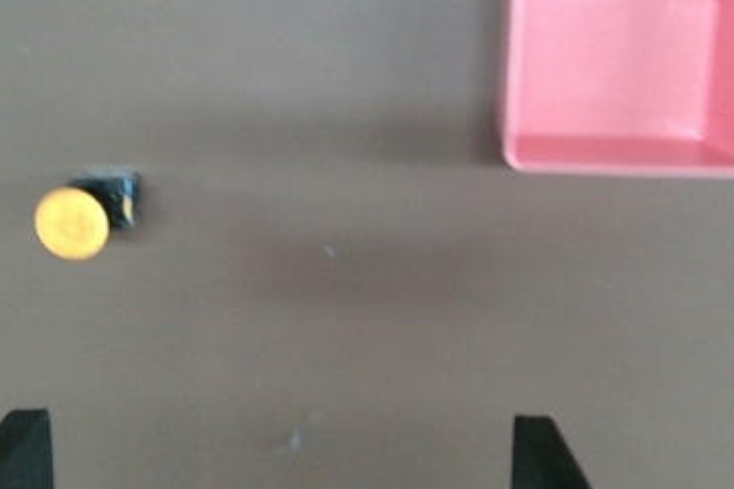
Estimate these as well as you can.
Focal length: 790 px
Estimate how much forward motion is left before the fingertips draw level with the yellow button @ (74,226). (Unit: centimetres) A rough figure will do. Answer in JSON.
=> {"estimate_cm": 26}
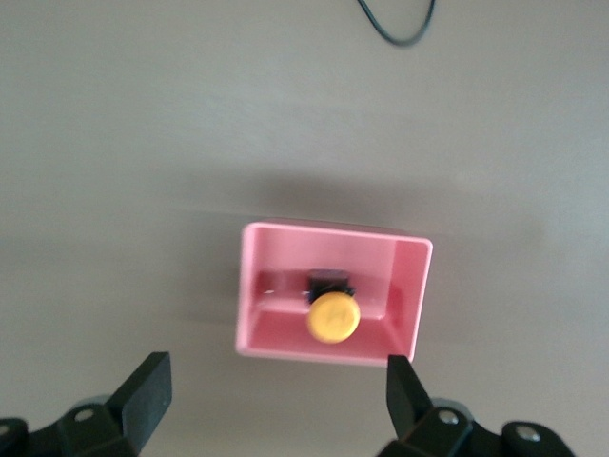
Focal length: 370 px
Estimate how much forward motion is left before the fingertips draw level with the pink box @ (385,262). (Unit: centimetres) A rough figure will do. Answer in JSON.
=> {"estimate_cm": 19}
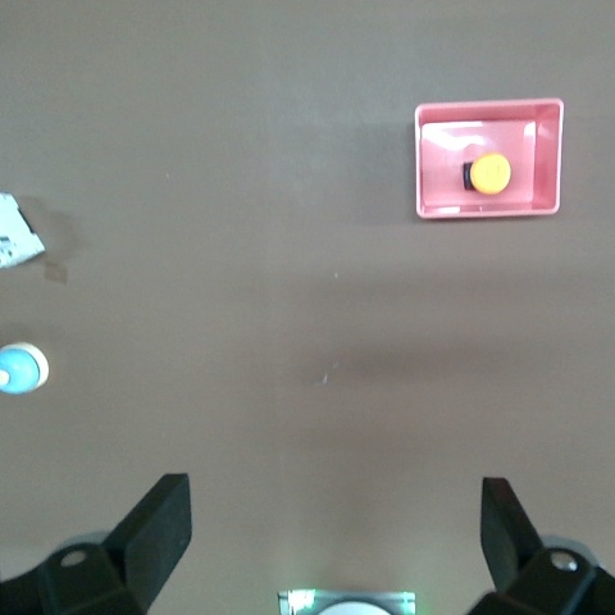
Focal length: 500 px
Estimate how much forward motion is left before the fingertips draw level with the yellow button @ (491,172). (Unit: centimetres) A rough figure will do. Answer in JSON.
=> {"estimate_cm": 34}
